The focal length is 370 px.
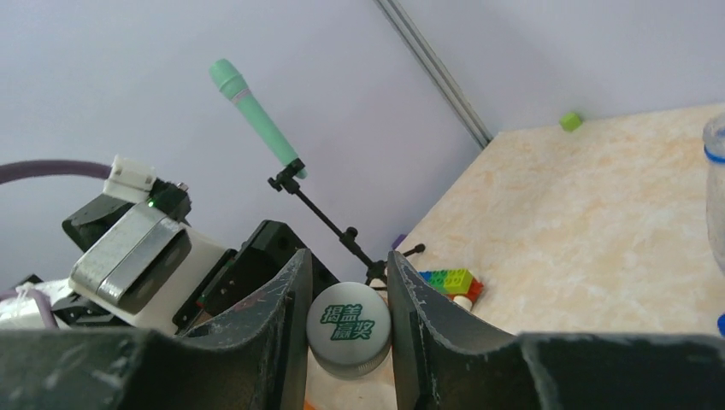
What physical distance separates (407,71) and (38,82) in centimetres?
70.9

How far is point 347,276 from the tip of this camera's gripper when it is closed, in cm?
71.6

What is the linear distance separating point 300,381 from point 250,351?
0.06 metres

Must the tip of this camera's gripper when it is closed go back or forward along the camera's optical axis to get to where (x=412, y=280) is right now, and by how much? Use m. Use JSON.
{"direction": "back", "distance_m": 0.038}

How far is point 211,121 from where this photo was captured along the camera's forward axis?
2.361ft

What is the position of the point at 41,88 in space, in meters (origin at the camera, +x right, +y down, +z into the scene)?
(-0.541, -0.201, 0.615)

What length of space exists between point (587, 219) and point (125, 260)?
556 millimetres

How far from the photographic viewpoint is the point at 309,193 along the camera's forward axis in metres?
0.81

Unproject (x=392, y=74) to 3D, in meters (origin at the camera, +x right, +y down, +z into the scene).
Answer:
(0.070, -0.309, 0.859)

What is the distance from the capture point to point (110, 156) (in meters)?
0.66

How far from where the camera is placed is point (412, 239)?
812 mm

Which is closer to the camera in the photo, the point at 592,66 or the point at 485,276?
the point at 485,276

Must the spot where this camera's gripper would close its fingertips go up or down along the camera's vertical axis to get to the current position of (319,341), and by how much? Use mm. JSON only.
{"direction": "down", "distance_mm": 22}

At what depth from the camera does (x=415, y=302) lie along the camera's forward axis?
0.09 meters

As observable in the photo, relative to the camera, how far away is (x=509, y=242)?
594 millimetres

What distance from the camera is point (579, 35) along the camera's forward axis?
59.0cm

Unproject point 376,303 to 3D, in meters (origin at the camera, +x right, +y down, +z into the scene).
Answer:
(0.005, 0.032, 0.124)

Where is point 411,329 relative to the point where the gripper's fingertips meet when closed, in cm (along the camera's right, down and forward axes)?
(1.6, 1.0, -5.6)

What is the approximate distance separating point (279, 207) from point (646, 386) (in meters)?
0.78

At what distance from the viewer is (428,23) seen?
0.81 metres

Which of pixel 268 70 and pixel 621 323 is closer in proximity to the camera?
pixel 621 323

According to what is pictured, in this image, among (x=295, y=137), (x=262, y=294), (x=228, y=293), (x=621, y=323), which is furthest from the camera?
(x=295, y=137)

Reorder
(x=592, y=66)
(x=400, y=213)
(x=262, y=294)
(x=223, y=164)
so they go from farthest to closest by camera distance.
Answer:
(x=400, y=213) → (x=223, y=164) → (x=592, y=66) → (x=262, y=294)

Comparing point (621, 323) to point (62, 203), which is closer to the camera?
point (621, 323)

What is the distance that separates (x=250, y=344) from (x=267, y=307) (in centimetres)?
2.7

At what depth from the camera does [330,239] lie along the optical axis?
32.75 inches

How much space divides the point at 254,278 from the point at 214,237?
0.58 meters
